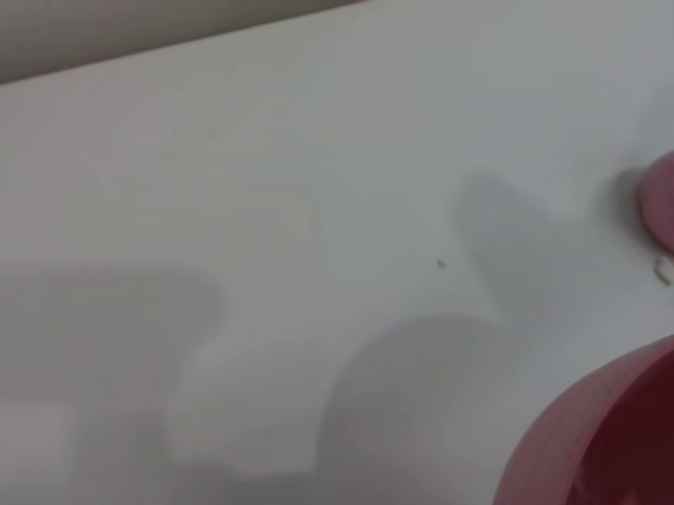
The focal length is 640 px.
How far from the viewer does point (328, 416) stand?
256 millimetres

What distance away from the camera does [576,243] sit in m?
0.333

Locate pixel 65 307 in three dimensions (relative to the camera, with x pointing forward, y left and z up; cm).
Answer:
(24.7, 10.1, -2.0)

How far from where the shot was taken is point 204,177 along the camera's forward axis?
0.290 m

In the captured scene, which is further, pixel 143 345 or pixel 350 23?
pixel 350 23

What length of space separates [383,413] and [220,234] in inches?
4.06

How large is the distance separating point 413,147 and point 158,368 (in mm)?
170

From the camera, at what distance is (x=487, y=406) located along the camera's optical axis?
0.911ft

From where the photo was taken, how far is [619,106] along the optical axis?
0.391 m

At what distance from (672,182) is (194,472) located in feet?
0.894

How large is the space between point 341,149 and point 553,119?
135mm

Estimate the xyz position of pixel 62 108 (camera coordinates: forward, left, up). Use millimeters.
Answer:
(285, 118, 65)

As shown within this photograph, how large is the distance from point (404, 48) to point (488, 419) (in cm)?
20.7

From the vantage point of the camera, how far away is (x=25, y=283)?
24.7 cm

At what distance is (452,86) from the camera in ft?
1.179

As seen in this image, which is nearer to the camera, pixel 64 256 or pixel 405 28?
pixel 64 256

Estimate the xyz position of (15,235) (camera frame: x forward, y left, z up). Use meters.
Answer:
(0.254, 0.123, 0.008)

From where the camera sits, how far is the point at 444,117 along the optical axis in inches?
13.67

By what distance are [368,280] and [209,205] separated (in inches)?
3.08

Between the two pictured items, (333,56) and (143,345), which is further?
(333,56)

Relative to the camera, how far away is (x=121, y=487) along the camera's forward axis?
8.85 inches
